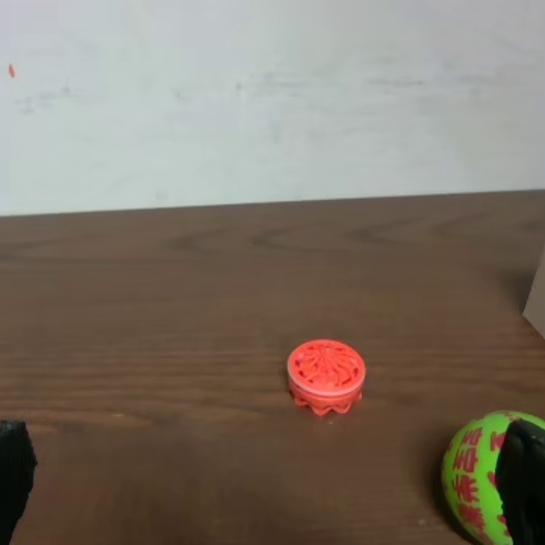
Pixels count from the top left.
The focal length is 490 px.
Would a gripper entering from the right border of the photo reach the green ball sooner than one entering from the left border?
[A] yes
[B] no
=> [A]
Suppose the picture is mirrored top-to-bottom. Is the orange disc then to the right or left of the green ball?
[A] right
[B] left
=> [B]
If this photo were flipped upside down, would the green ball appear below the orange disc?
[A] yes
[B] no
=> [B]
